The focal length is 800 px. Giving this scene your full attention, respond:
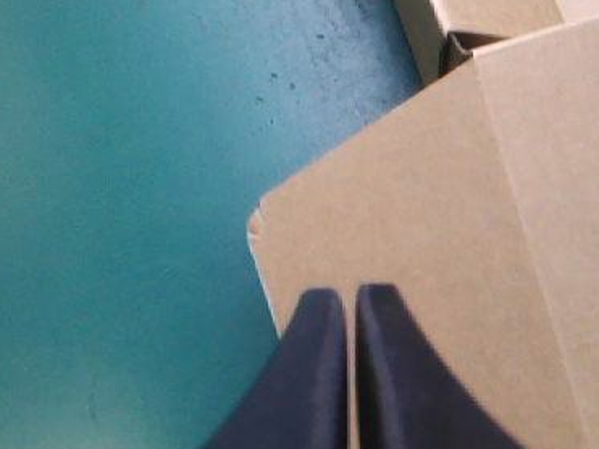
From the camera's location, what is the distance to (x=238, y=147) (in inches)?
14.81

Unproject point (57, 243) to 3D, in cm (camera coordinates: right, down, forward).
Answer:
(-11.1, 0.8, 37.9)

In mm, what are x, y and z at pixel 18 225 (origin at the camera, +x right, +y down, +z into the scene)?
(-130, 0, 383)

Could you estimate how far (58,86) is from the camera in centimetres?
39.5

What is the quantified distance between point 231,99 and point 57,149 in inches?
3.41

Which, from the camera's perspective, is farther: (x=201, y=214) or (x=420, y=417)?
(x=201, y=214)

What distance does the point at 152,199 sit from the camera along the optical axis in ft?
1.237

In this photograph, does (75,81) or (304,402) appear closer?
(304,402)

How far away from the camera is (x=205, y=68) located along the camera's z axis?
1.266ft

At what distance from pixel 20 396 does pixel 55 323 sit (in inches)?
1.30

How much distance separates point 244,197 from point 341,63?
79 millimetres

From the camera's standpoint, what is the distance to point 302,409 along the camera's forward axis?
0.086 metres

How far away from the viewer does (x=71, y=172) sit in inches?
15.16

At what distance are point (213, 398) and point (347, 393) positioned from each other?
0.258m

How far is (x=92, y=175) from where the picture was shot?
1.258 ft

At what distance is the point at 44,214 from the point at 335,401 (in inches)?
12.53

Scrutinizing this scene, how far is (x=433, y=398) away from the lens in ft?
0.285

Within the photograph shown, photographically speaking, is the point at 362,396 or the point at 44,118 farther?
the point at 44,118

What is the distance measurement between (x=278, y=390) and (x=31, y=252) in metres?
0.314

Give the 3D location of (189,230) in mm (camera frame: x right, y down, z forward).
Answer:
(-50, 2, 372)

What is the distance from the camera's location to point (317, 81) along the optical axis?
377 mm
